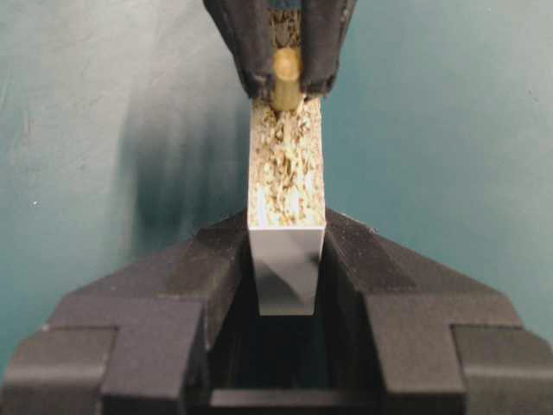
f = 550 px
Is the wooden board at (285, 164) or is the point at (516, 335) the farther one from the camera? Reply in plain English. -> Probably the wooden board at (285, 164).
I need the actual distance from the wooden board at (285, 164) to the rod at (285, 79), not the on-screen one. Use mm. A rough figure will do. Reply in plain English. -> approx 19 mm
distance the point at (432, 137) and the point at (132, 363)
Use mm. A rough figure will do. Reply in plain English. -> Just about 159 mm.
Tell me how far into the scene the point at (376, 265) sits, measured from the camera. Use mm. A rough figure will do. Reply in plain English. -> Estimated at 105 mm.
